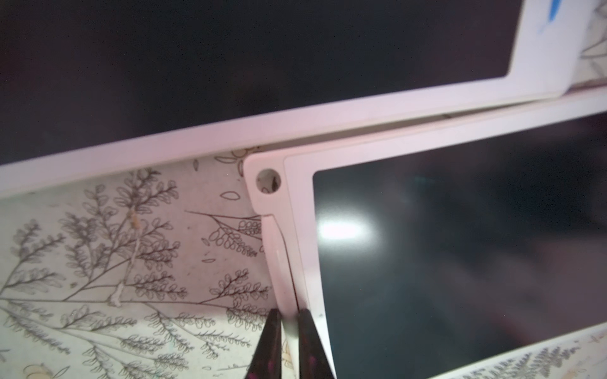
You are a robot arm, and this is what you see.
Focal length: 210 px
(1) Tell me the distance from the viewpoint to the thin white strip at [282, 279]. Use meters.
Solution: 0.084 m
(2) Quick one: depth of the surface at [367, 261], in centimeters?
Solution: 8.8 cm
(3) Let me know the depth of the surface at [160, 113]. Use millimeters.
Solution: 60 mm
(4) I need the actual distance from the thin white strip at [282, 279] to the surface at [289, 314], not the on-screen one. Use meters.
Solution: 0.019 m
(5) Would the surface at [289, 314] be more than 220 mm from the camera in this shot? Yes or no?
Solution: no
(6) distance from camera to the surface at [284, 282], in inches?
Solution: 3.3 in
